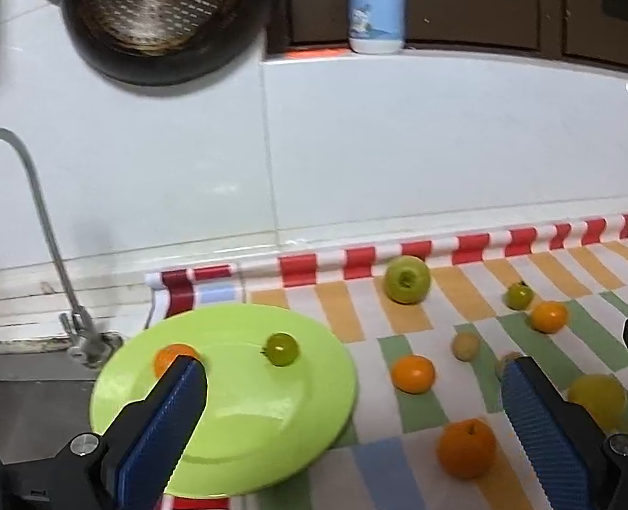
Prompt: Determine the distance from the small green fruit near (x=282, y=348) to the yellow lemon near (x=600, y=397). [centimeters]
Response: 25.4 centimeters.

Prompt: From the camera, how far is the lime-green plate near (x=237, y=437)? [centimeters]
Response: 27.9 centimeters.

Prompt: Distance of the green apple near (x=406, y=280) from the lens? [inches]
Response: 16.1 inches.

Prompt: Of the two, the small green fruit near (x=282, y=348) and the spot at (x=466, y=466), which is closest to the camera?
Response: The spot at (x=466, y=466).

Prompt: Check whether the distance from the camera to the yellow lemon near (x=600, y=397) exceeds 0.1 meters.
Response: Yep.

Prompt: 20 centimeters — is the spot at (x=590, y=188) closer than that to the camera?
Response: Nope.

